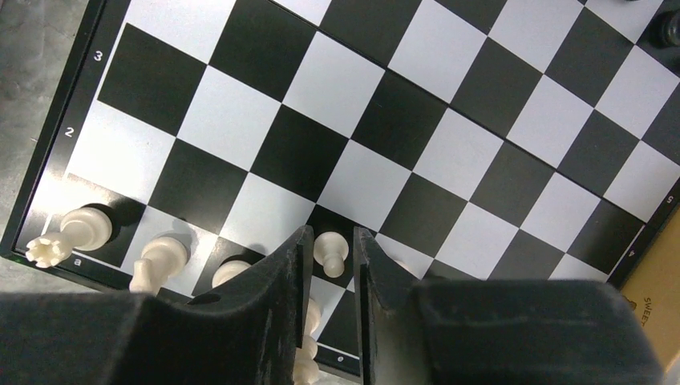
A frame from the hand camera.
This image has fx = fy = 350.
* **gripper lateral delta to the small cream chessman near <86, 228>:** left by 0.096 m
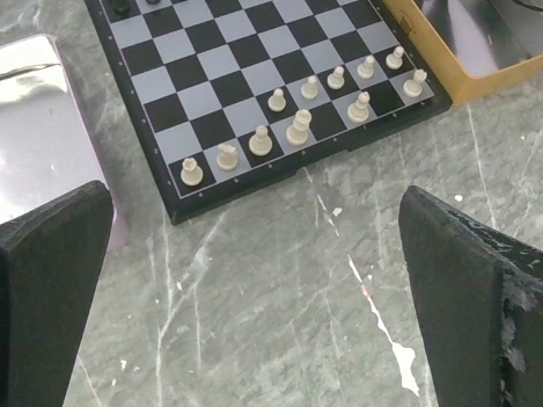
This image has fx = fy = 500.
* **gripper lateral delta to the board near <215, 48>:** left by 0.053 m
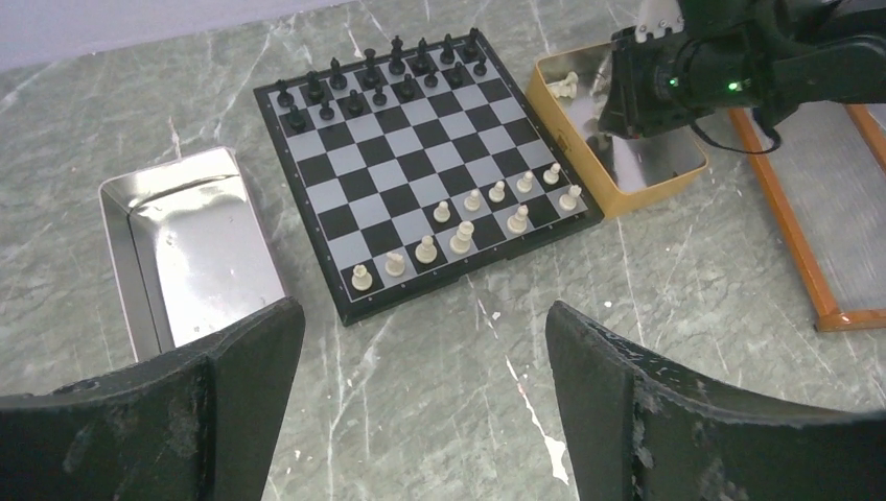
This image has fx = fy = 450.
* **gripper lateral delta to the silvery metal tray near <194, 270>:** left by 0.223 m
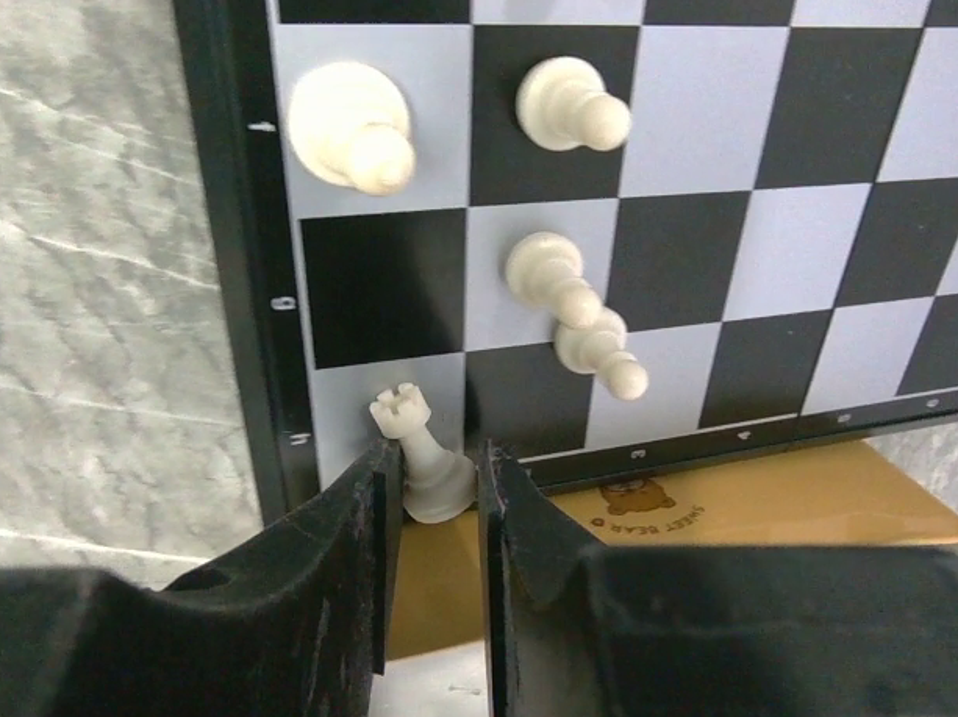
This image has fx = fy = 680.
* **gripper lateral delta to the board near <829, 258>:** right by 0.091 m
